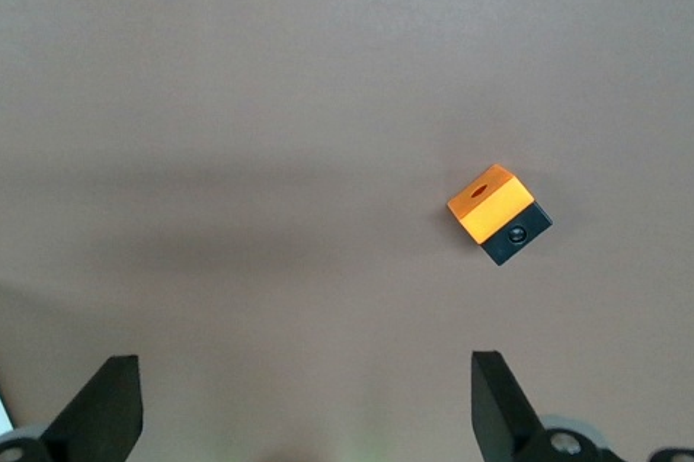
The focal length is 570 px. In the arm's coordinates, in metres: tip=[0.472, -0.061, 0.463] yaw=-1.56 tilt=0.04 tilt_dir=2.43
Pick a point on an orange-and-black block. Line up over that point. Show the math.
Orange-and-black block: at (501, 214)
Spot straight below the gripper: (342, 147)
Error right in the image ~ 0.160 m
Error up in the image ~ -0.059 m
Image right, in the arm's axes = (cos(yaw), sin(yaw)) = (cos(-1.56), sin(-1.56)) = (0.011, -1.000)
Image up, in the arm's axes = (-sin(yaw), cos(yaw)) = (1.000, 0.011)
Move = error right * image right + error up * image up = 0.160 * (0.011, -1.000) + (-0.059) * (1.000, 0.011) = (-0.057, -0.161) m
Target = tip + move = (0.472, -0.061) + (-0.057, -0.161) = (0.415, -0.222) m
Length of the move = sqrt((-0.057)**2 + (-0.161)**2) = 0.171 m
Lined up before the move (within 0.02 m)? 0.171 >= 0.02, so no
